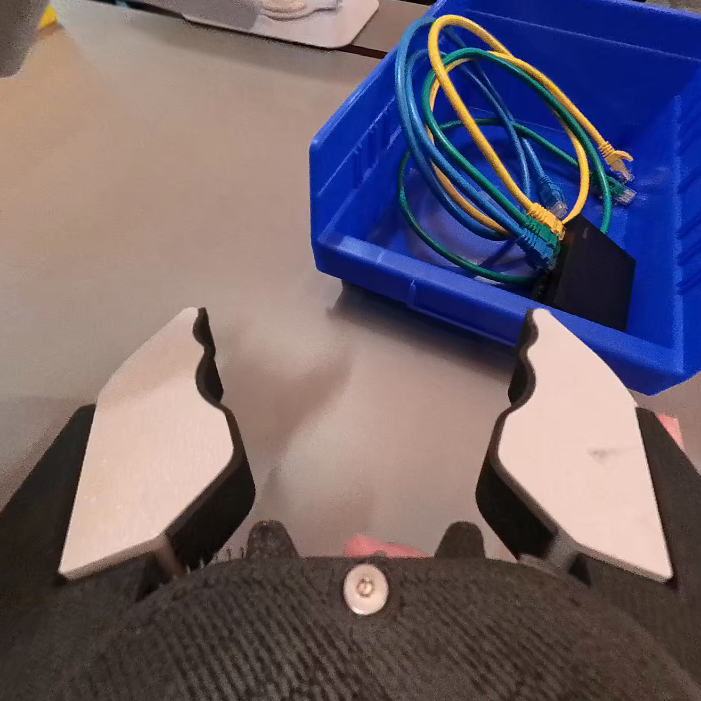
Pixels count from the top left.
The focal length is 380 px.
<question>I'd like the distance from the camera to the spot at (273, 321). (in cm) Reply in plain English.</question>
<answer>It's about 25.2 cm away.</answer>
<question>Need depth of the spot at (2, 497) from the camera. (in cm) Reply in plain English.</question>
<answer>It's about 20.2 cm away.</answer>
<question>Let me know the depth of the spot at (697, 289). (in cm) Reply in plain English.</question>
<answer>Somewhere near 18.7 cm.</answer>
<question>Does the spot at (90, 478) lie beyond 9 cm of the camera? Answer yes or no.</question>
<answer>No</answer>
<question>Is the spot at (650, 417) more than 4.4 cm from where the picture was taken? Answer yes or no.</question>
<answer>Yes</answer>
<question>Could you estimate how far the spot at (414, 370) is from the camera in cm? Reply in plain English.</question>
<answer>I'd estimate 23.5 cm.</answer>
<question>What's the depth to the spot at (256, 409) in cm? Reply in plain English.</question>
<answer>Looks like 22.4 cm.</answer>
